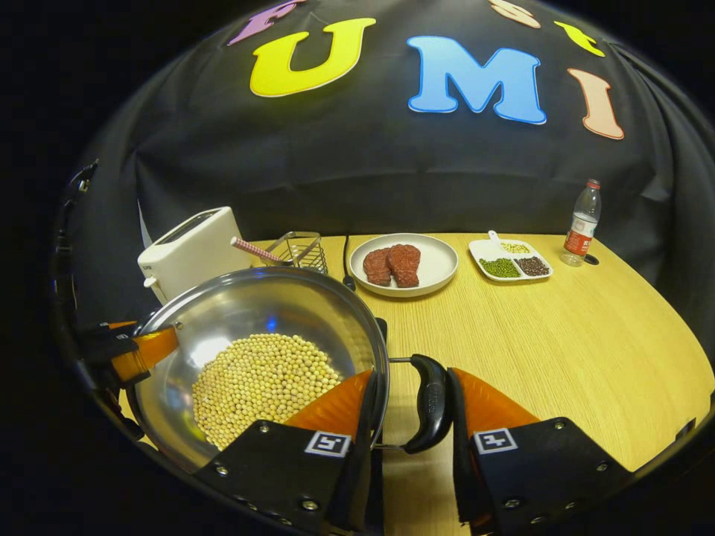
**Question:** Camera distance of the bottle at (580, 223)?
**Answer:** 33.0 centimeters

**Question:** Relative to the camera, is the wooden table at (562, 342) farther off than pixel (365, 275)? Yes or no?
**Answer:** no

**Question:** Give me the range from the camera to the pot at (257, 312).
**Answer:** 25.9 centimeters

